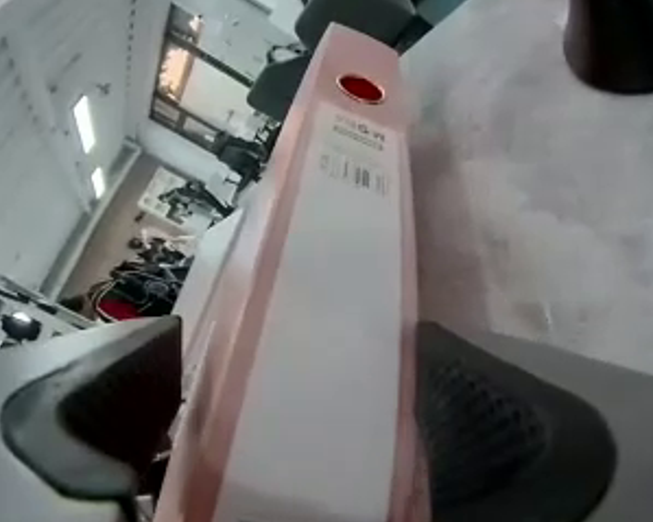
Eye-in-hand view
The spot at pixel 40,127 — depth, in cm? It's 252.3 cm away.
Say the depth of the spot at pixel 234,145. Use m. That's 3.997 m.
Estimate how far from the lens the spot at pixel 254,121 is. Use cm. Maybe 447.0 cm.
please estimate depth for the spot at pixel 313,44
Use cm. 114.0 cm from the camera.
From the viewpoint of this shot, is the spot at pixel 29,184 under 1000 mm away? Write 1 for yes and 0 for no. 0
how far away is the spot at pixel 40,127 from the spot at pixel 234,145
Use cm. Somewhere around 234.1 cm.
